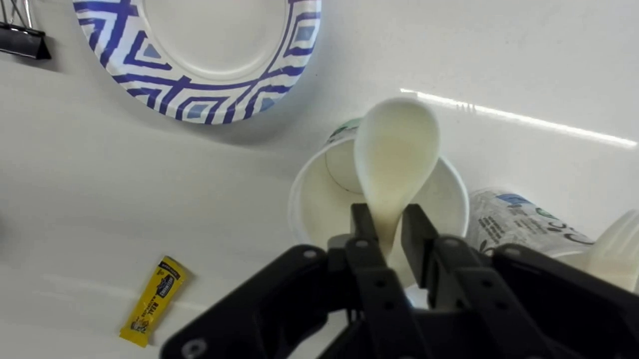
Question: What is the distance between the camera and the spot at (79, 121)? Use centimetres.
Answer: The spot at (79, 121) lies at roughly 28.5cm from the camera.

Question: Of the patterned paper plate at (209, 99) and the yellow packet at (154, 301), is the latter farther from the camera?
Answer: Yes.

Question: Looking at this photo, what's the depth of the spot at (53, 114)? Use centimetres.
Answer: Seen from the camera, the spot at (53, 114) lies at a depth of 28.4cm.

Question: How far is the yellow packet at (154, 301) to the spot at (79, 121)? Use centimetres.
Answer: Measured in 3D, the distance from the yellow packet at (154, 301) to the spot at (79, 121) is 16.9cm.

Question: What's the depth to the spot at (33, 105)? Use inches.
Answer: The spot at (33, 105) lies at roughly 11.1in from the camera.

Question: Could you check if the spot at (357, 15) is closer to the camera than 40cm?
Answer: Yes.

